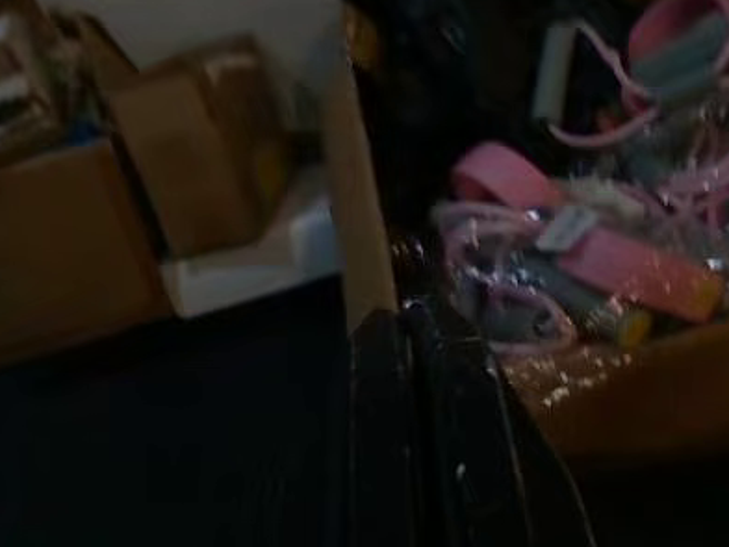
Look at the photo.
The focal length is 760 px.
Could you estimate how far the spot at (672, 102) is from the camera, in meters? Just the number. 0.646
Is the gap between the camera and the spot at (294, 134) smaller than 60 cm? no
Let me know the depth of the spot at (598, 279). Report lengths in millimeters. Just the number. 548
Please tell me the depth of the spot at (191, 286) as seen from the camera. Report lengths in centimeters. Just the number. 91.3
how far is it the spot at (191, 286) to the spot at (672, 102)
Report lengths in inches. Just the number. 22.3
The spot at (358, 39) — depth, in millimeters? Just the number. 743
